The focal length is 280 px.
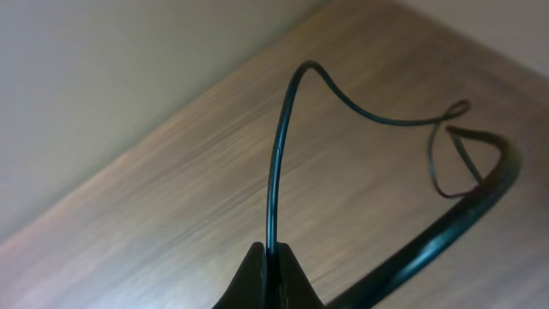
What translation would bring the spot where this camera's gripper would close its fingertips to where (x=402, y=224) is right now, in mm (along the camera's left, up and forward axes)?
(-156, -49, 235)

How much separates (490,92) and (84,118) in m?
0.615

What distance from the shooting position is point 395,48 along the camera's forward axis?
1.441ft

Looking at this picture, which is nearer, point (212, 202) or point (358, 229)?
point (358, 229)

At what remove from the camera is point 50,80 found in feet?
1.313

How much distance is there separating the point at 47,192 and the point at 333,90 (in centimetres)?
56.6

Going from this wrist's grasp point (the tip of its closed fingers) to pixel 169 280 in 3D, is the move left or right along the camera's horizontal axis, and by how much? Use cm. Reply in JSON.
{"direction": "left", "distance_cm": 14.6}

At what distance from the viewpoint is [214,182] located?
1.445ft

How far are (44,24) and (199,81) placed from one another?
239mm

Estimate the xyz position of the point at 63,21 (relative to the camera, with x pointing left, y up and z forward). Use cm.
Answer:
(27.3, 17.4, 36.1)

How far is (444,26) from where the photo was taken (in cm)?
42.4

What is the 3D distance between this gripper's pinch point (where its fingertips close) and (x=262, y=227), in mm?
296

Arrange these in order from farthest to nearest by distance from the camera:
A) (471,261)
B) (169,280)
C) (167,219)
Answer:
1. (167,219)
2. (169,280)
3. (471,261)

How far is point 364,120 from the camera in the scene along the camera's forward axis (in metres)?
0.403

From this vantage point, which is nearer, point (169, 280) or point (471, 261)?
point (471, 261)

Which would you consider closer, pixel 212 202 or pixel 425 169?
pixel 425 169

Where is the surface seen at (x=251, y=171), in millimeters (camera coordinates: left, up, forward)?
(30, -26, 427)

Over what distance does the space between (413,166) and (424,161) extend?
1.5 cm

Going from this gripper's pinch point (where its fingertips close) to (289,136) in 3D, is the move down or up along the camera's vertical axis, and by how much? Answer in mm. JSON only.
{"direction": "up", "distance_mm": 61}

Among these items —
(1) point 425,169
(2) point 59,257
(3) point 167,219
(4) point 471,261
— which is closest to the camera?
(4) point 471,261

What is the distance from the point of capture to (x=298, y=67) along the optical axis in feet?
1.595

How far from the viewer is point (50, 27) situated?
0.358 m

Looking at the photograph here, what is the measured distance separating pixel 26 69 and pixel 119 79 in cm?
11.5

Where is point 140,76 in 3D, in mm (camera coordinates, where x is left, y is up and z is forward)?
(222, 130, 468)

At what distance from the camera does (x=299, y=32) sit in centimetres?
52.3

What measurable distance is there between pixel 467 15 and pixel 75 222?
0.706 meters

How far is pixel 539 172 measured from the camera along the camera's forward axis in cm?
30.8
